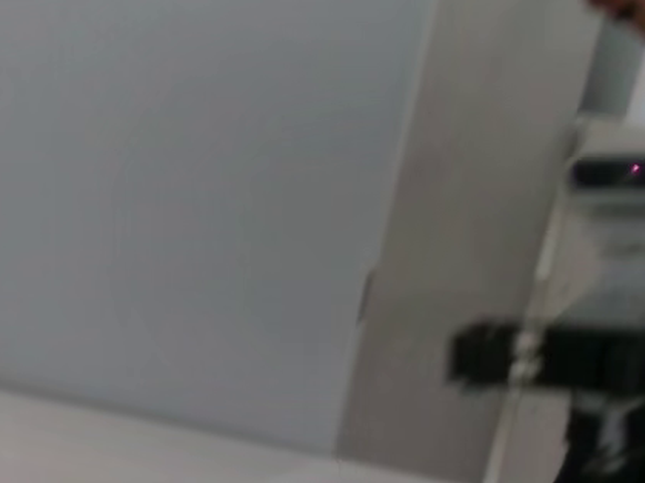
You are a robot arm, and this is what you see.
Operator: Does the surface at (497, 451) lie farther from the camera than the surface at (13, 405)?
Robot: Yes
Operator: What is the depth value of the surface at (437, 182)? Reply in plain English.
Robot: The surface at (437, 182) is at a depth of 5.6 feet.
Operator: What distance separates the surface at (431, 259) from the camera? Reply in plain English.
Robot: The surface at (431, 259) lies at roughly 5.7 feet from the camera.
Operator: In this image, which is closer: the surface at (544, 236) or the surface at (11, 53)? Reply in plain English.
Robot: Between the surface at (544, 236) and the surface at (11, 53), the lens is nearest to the surface at (11, 53).
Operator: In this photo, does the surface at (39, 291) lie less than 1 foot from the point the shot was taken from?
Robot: No
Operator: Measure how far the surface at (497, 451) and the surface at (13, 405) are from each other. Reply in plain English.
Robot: distance from the surface at (497, 451) to the surface at (13, 405) is roughly 4.0 feet
